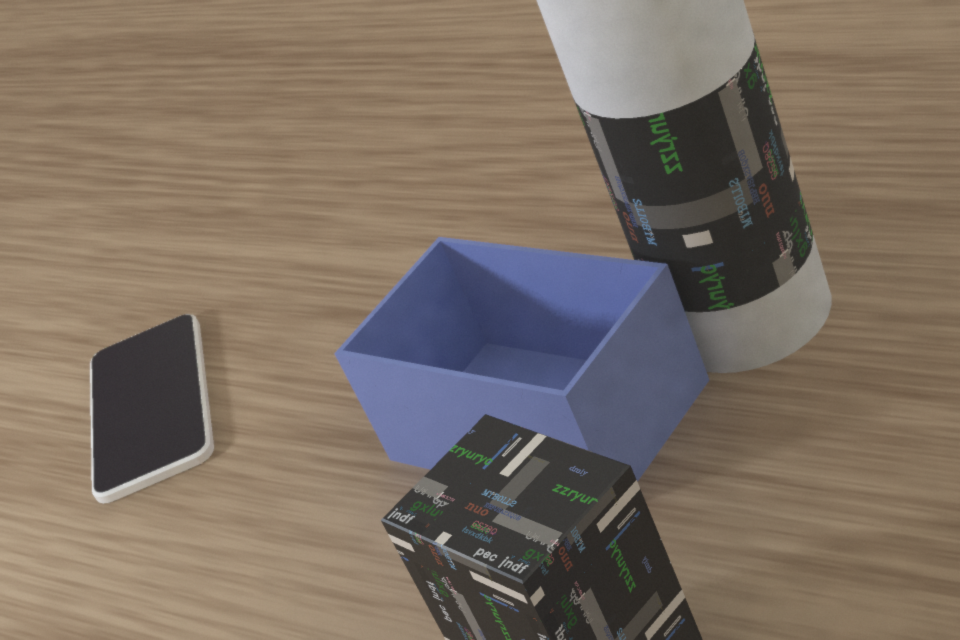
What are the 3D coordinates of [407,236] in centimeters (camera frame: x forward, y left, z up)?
(106.0, 4.5, 5.2)

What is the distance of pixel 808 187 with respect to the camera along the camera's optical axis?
95.1cm

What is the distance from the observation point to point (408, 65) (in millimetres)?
1243

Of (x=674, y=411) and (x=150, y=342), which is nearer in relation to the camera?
(x=674, y=411)

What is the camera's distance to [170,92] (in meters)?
1.354

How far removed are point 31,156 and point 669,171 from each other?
0.725 metres

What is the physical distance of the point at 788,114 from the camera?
1.015 m

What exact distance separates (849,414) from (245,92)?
2.145 ft

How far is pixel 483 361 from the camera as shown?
926 mm

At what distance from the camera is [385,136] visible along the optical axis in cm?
117.1

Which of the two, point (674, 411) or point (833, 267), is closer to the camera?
point (674, 411)

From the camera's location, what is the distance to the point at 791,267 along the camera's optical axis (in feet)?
2.707

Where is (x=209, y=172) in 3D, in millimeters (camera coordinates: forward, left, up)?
(1222, 193, 105)

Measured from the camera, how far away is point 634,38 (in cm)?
73.9

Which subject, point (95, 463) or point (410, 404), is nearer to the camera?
point (410, 404)

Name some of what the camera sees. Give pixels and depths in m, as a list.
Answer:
- bin [527, 342]: 0.915 m

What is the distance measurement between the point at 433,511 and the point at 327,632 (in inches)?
7.24

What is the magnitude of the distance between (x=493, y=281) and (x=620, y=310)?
7.9cm
